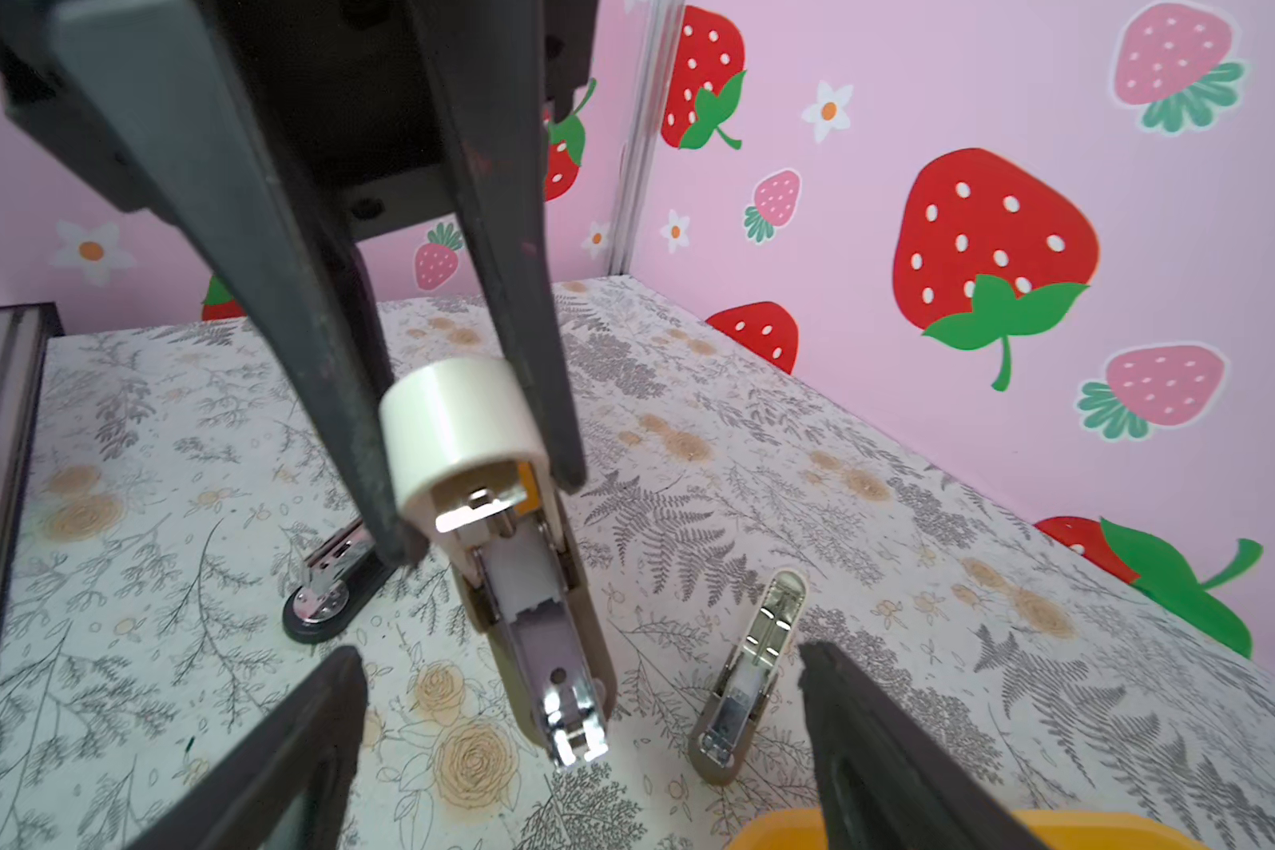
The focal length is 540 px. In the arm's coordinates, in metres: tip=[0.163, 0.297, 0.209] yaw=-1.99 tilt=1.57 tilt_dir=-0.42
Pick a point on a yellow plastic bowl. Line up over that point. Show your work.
Yellow plastic bowl: pixel (1122, 834)
Going straight down, the gripper lands at: (578, 676)
Offset right in the image ≈ 0.255 m
Offset up in the image ≈ 0.054 m, ignoring height (the point only appears below the landing spot because of the viewpoint)
Image right, in the arm's axes = (cos(yaw), sin(yaw)) = (cos(-1.99), sin(-1.99)) = (-0.407, -0.913)
Image up, in the arm's axes = (-sin(yaw), cos(yaw)) = (0.913, -0.407)
Move = offset right · image right + offset up · image up = 0.255 · (-0.407, -0.913) + 0.054 · (0.913, -0.407) = (-0.054, -0.255) m
Goal = tip + move = (0.163, 0.297) + (-0.054, -0.255) = (0.109, 0.042) m
Length of the move = √((-0.054)² + (-0.255)²) = 0.261 m
Lined up before moving (within 0.02 m)? 0.261 ≥ 0.02, so no
